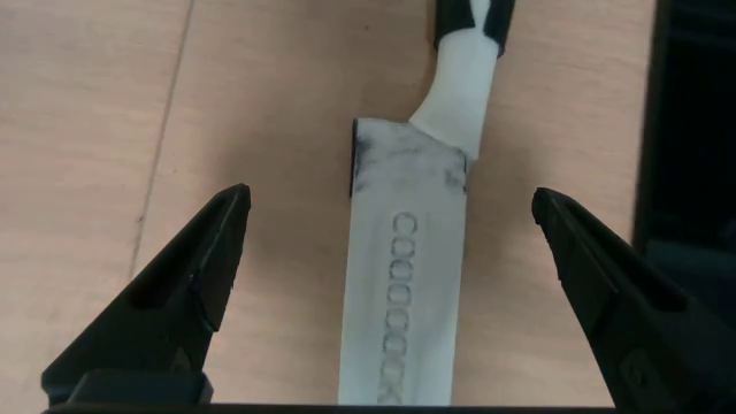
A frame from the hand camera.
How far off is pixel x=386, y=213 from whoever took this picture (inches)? 6.2 in
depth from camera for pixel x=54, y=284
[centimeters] 15.7 cm
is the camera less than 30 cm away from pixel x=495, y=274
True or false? true
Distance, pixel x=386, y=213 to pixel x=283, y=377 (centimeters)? 8.2 cm
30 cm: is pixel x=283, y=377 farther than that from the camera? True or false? false
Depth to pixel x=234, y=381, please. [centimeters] 15.8 cm
